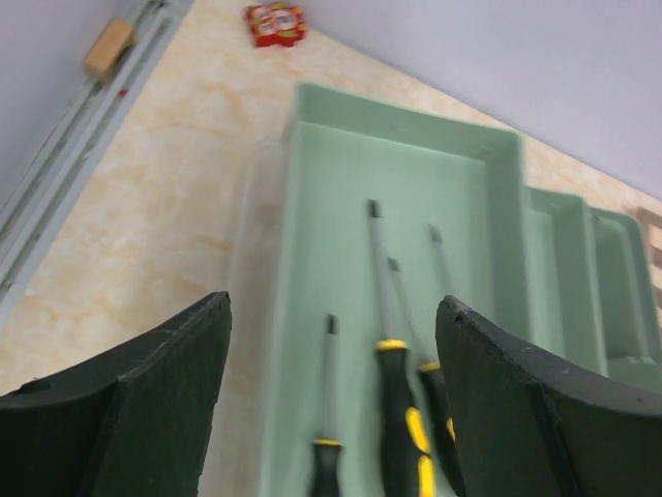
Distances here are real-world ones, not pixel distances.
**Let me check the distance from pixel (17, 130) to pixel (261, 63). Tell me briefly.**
Roughly 0.277 m.

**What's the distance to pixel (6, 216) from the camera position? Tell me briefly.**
Its depth is about 0.460 m.

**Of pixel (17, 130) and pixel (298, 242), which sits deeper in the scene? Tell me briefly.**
Pixel (17, 130), I'd say.

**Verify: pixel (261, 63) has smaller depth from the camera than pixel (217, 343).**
no

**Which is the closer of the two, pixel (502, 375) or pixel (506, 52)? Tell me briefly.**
Pixel (502, 375), it seems.

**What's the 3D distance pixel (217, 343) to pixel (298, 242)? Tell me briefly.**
About 0.162 m.

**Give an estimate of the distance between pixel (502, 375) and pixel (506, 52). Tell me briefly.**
Roughly 0.554 m in a straight line.

